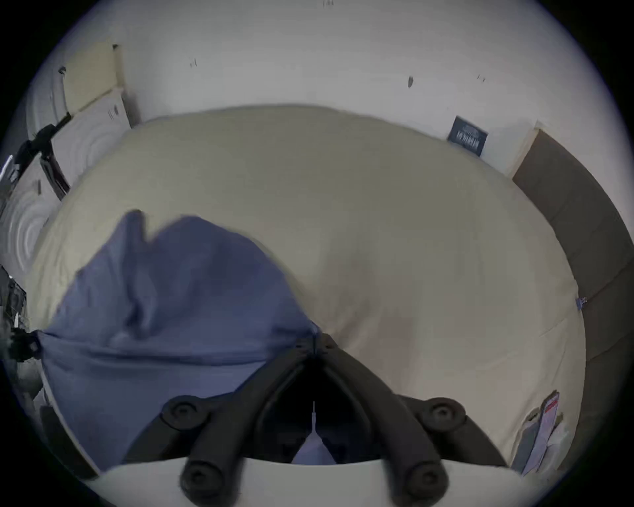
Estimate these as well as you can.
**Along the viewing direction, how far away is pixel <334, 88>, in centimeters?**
53.9 cm

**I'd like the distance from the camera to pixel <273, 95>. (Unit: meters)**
0.591 m

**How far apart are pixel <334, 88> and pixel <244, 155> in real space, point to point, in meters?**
0.537 m

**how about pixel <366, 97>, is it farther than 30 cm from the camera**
yes

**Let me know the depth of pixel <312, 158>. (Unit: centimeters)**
32.1 cm

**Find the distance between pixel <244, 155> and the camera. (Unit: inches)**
12.6 in

